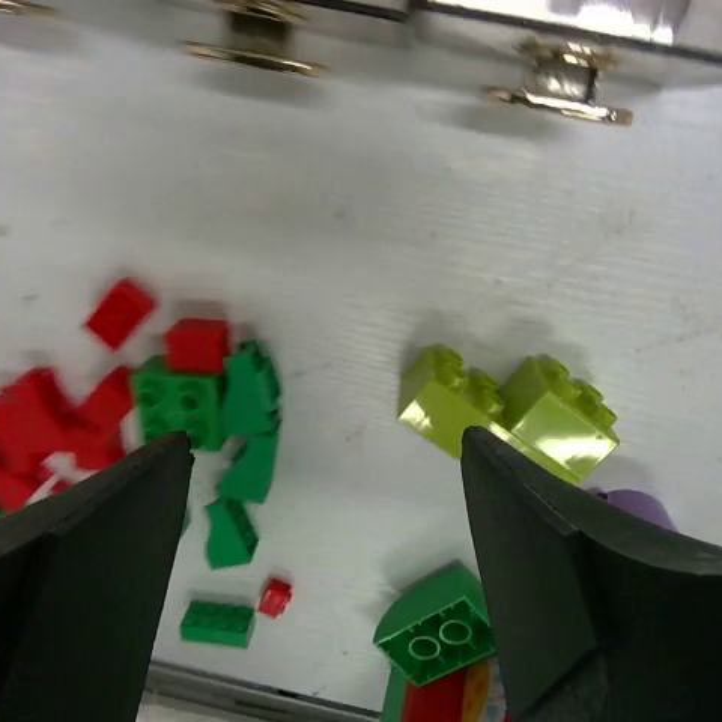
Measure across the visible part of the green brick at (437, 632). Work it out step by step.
Actual size ≈ 3.7 cm
Edges: (413, 588), (457, 668)
Size in pixels = √((457 − 413)² + (668 − 588)²) = 91 px
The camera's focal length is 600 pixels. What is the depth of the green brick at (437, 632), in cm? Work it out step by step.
Depth = focal length × actual size / size in pixels = 600 × 3.7 / 91 = 24.4 cm
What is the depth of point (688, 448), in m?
0.225
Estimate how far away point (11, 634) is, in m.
0.070
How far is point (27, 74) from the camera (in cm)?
19.9
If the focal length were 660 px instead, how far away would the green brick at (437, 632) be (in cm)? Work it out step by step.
Depth = focal length × actual size / size in pixels = 660 × 3.7 / 91 = 26.8 cm
